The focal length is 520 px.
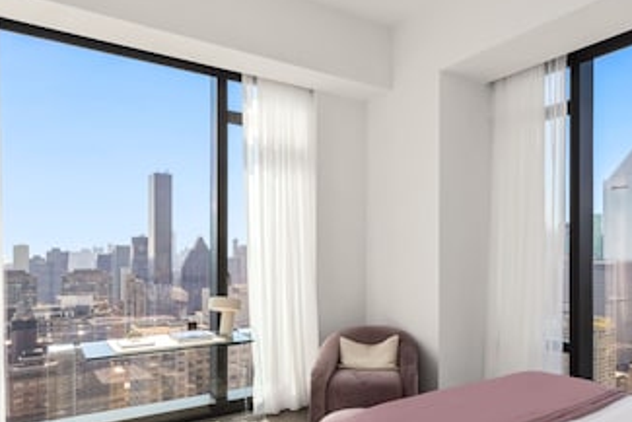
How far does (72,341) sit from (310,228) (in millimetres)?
1828

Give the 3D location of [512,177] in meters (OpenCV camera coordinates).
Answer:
(1.52, -0.25, 3.83)

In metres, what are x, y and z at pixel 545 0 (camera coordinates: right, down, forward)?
(1.37, -1.24, 3.00)

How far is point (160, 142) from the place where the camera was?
426 centimetres

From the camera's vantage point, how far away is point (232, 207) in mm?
4389

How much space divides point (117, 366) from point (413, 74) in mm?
3050

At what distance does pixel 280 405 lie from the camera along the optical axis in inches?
165

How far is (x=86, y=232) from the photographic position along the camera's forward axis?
3950mm

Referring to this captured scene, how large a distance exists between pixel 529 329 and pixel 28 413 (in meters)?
3.40

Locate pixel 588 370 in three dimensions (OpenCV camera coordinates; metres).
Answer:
(1.92, 1.12, 3.29)

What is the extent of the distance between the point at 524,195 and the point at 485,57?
1028mm

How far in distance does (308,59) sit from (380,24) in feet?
2.63

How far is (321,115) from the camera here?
4678 mm

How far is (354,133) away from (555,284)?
7.43ft

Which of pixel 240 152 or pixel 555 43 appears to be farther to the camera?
pixel 240 152

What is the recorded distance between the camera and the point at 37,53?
12.9ft

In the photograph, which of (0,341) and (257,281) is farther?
(257,281)

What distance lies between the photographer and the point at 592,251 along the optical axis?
3.41m

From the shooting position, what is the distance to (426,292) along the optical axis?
12.8ft

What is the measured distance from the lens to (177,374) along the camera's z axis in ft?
13.2
